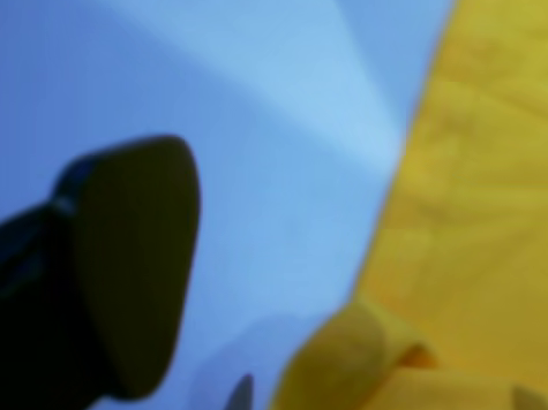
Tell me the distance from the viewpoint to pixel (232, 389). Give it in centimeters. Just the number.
20.8
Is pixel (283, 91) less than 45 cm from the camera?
Yes
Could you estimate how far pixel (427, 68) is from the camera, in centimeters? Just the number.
25.4
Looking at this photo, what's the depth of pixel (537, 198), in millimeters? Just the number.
224
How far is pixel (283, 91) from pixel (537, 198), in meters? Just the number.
0.108
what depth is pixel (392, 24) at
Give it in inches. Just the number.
10.4
